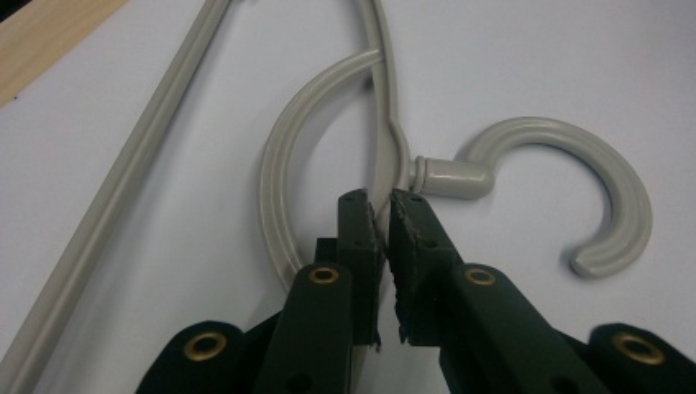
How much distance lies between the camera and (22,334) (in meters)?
0.111

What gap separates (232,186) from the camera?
136 mm

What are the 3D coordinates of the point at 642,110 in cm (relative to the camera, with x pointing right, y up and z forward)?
(12.5, 3.6, 14.9)

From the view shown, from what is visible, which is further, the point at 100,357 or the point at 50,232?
the point at 50,232

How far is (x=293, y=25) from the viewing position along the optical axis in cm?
18.2

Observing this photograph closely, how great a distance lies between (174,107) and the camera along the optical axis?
0.513 ft

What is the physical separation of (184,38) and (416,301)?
6.86 inches

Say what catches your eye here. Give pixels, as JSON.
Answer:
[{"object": "grey hanger", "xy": [509, 137]}]

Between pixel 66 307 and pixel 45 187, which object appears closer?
pixel 66 307

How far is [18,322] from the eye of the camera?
113 millimetres

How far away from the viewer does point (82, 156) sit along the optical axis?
0.145 meters

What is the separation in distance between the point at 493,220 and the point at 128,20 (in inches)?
8.13

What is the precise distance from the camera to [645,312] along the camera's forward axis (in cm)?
11.0

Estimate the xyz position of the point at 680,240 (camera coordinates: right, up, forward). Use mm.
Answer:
(115, -15, 121)

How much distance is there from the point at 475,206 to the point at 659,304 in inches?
2.47

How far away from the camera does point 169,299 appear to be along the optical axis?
0.380 ft

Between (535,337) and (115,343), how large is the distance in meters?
0.118

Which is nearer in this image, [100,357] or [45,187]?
[100,357]
